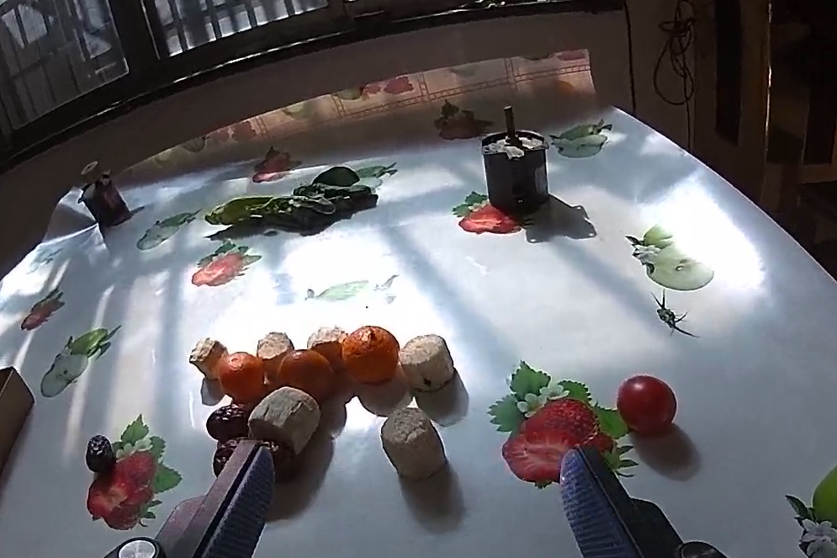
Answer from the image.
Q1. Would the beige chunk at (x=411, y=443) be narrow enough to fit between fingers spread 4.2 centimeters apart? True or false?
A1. True.

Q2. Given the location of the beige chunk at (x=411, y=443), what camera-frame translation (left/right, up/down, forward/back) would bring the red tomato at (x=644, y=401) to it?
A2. 11.4 centimeters to the left, then 1.8 centimeters down, then 0.5 centimeters forward.

